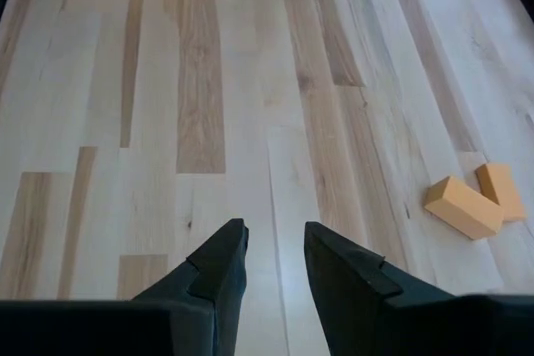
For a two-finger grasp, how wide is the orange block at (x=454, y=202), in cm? 3.9 cm.
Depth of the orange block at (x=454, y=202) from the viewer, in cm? 30.5 cm.
